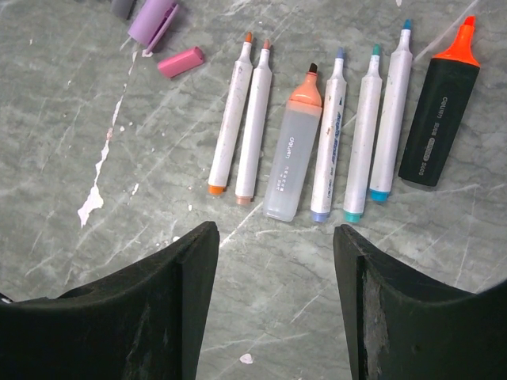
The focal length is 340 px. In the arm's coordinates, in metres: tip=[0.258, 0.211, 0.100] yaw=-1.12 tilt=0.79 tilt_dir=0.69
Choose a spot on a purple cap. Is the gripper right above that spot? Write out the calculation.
Purple cap: at (150, 24)
Going straight down, the gripper lands at: (310, 203)
Offset right in the picture ~ -0.106 m
Offset up in the picture ~ 0.119 m
Picture right, in the arm's axes = (cos(yaw), sin(yaw)) = (cos(-1.12), sin(-1.12)) = (0.436, -0.900)
Picture up, in the arm's axes = (-sin(yaw), cos(yaw)) = (0.900, 0.436)
Move = offset right * picture right + offset up * picture up = -0.106 * (0.436, -0.900) + 0.119 * (0.900, 0.436) = (0.061, 0.147) m
New position = tip + move = (0.258, 0.211) + (0.061, 0.147) = (0.319, 0.358) m
Distance to move = sqrt(0.061**2 + 0.147**2) = 0.159 m
Lined up (within 0.02 m)? 0.159 >= 0.02, so no
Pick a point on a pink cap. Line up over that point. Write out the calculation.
Pink cap: at (185, 59)
Going straight down, the gripper lands at: (310, 203)
Offset right in the picture ~ -0.087 m
Offset up in the picture ~ 0.098 m
Picture right, in the arm's axes = (cos(yaw), sin(yaw)) = (cos(-1.12), sin(-1.12)) = (0.436, -0.900)
Picture up, in the arm's axes = (-sin(yaw), cos(yaw)) = (0.900, 0.436)
Move = offset right * picture right + offset up * picture up = -0.087 * (0.436, -0.900) + 0.098 * (0.900, 0.436) = (0.050, 0.121) m
New position = tip + move = (0.258, 0.211) + (0.050, 0.121) = (0.308, 0.332) m
Distance to move = sqrt(0.050**2 + 0.121**2) = 0.131 m
Lined up already (within 0.02 m)? 0.131 >= 0.02, so no
